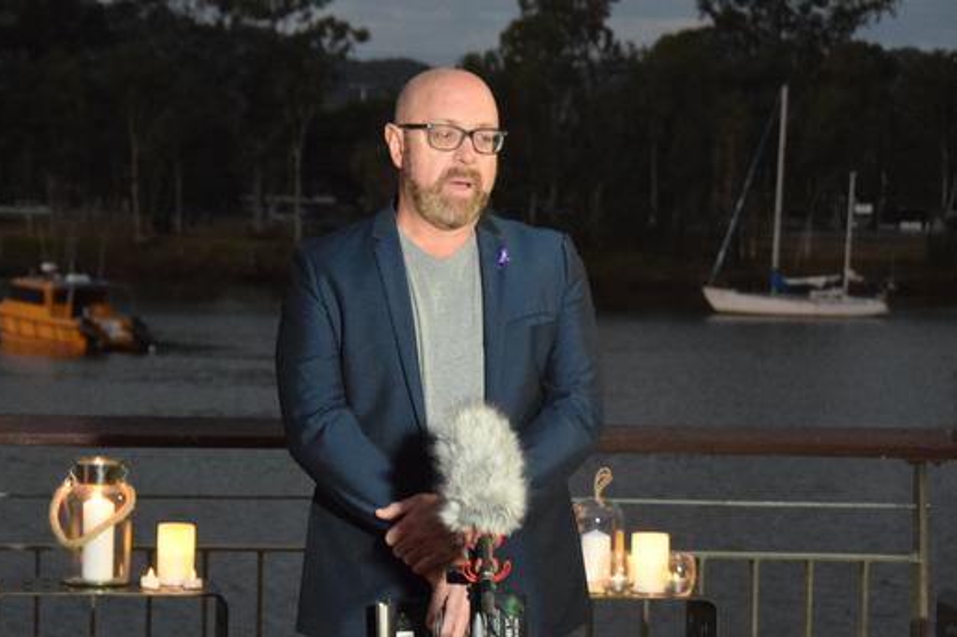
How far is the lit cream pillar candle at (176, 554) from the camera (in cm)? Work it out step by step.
Endpoints: (176, 521), (176, 587)
True size ≈ 11.3 cm
Size in pixels = 587 - 521 = 66 px
Focal length ≈ 2390 px
Distance from the camera = focal length · true size / size in pixels = 2390 · 11.3 / 66 = 409.2 cm
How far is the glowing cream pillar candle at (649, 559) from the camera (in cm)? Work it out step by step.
Endpoints: (649, 531), (649, 595)
True size ≈ 11.1 cm
Size in pixels = 595 - 531 = 64 px
Distance from the camera = focal length · true size / size in pixels = 2390 · 11.1 / 64 = 414.5 cm
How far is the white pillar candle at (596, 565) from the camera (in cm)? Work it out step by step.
Endpoints: (596, 529), (597, 593)
True size ≈ 11.2 cm
Size in pixels = √((597 - 596)² + (593 - 529)²) = 64 px
Distance from the camera = focal length · true size / size in pixels = 2390 · 11.2 / 64 = 418.2 cm
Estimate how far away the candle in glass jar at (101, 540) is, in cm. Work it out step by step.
Endpoints: (99, 491), (96, 584)
True size ≈ 15.7 cm
Size in pixels = √((99 - 96)² + (584 - 491)²) = 93 px
Distance from the camera = focal length · true size / size in pixels = 2390 · 15.7 / 93 = 403.5 cm
